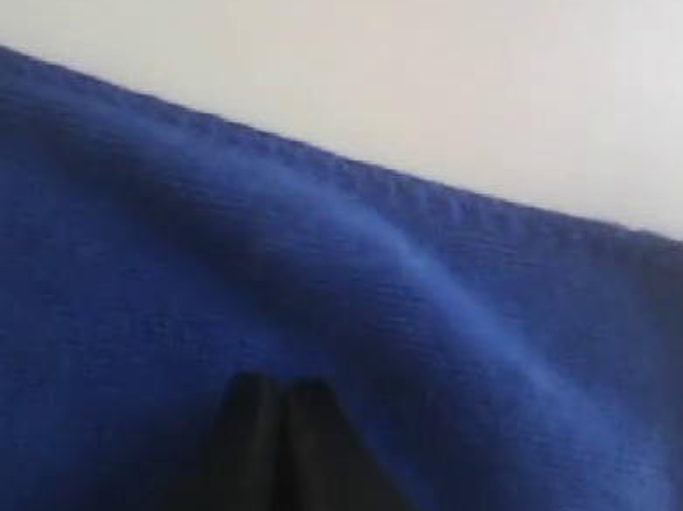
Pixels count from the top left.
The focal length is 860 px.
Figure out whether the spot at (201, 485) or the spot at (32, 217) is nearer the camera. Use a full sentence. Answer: Looking at the spot at (32, 217) and the spot at (201, 485), the camera sits closer to the spot at (201, 485).
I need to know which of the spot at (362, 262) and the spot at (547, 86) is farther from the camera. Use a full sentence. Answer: Comparing the spot at (547, 86) and the spot at (362, 262), the more distant object is the spot at (547, 86).
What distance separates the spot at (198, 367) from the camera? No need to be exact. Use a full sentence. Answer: The distance from the camera to the spot at (198, 367) comes out to 120mm.
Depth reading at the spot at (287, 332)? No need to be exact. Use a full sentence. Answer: The camera sees the spot at (287, 332) at a depth of 122mm.
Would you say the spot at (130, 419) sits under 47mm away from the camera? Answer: No
